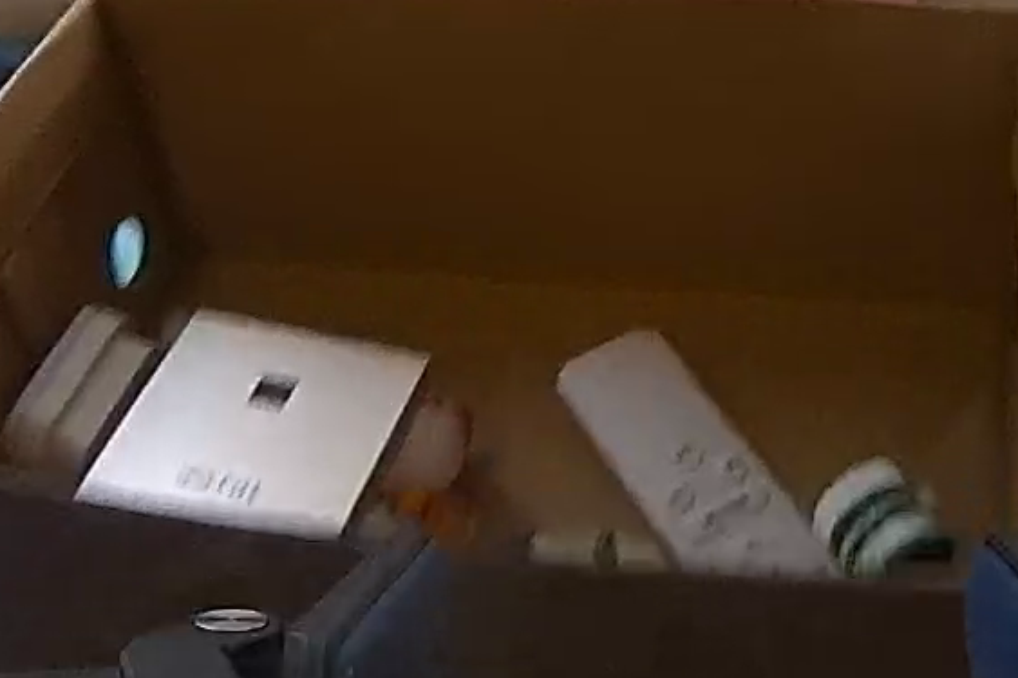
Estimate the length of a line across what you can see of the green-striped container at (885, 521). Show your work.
True span ≈ 3.6 cm
Edge pixels: (826, 553), (927, 499)
Span in the image = √((927 − 826)² + (553 − 499)²) = 115 px
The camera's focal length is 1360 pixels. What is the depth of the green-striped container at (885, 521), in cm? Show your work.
Depth = focal length × true span ÷ span in the image = 1360 × 3.6 ÷ 115 = 42.6 cm
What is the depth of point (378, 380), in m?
0.409
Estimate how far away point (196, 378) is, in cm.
40.8
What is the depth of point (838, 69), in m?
0.432
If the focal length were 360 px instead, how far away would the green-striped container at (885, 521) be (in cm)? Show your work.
Depth = focal length × true span ÷ span in the image = 360 × 3.6 ÷ 115 = 11.3 cm
